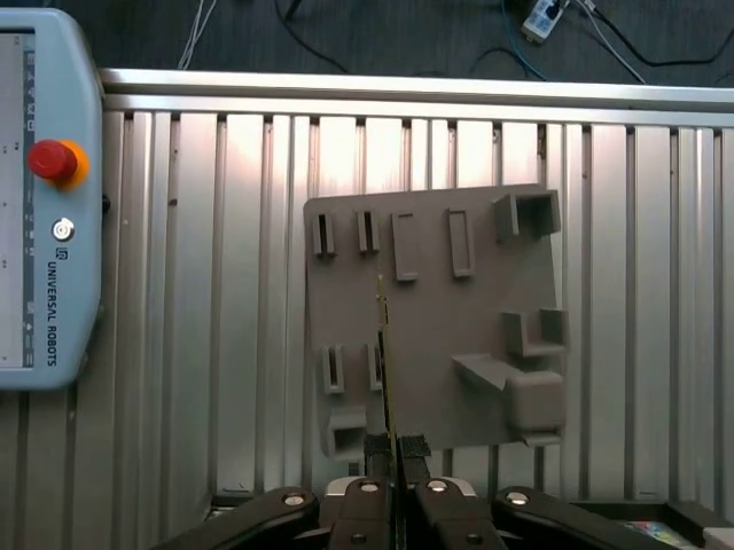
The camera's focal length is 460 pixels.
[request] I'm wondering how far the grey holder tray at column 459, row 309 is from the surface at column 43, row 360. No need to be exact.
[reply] I get 0.33 m.
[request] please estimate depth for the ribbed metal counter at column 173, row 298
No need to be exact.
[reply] The ribbed metal counter at column 173, row 298 sits about 0.38 m away.
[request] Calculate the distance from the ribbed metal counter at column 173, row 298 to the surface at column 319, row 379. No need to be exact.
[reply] I'd say 0.14 m.
